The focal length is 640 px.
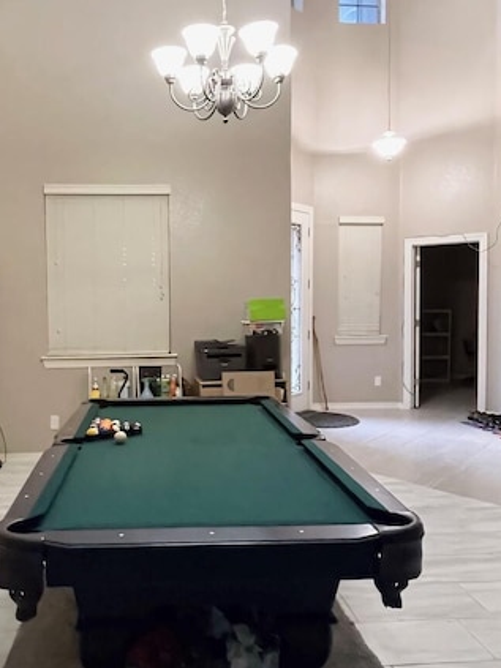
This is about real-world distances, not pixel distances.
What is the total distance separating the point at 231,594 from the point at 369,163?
692 centimetres

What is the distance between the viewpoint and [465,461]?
18.6 ft

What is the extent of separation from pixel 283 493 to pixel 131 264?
3.71 m

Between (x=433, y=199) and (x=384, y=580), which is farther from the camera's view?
(x=433, y=199)

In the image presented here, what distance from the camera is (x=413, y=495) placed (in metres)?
4.65

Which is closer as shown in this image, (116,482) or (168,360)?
(116,482)

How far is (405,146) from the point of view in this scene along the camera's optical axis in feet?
25.5

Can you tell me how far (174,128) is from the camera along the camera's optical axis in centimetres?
541

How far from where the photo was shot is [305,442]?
2700mm

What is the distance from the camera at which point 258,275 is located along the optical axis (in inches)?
222

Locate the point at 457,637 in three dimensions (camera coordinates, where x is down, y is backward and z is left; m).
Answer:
(1.24, -2.75, -0.83)

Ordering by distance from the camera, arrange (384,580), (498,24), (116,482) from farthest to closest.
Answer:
(498,24) > (116,482) > (384,580)

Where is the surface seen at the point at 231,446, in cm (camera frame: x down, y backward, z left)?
(48, -270, 9)

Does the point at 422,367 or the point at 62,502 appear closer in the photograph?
the point at 62,502

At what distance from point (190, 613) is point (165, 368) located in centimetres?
360

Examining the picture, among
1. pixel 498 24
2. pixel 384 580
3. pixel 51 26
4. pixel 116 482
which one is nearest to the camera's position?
pixel 384 580

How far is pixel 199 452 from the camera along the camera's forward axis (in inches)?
102

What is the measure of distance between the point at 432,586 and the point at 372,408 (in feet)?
15.6

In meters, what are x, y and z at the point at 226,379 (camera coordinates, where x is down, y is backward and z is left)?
(0.38, -5.22, 0.22)

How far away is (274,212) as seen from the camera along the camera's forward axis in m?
5.61

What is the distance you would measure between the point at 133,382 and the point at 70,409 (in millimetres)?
608

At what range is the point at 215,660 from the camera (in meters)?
2.00

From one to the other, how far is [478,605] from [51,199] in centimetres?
424
